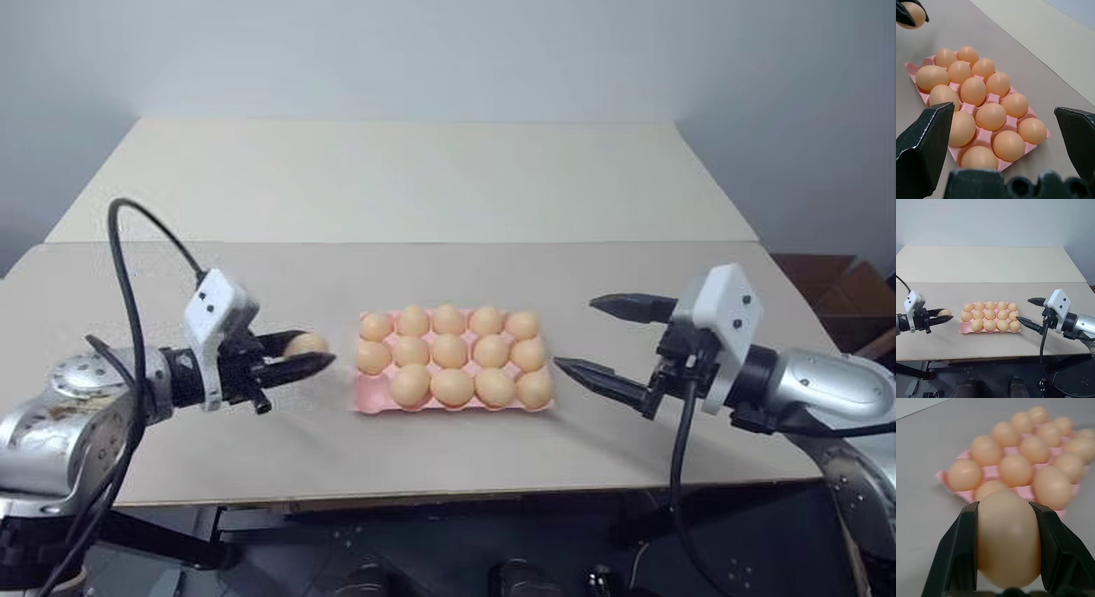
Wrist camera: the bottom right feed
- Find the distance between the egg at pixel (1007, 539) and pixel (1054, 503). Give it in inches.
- 4.3 inches.
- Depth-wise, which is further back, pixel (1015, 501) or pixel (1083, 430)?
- Pixel (1083, 430).
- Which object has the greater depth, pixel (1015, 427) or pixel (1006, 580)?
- Pixel (1015, 427).
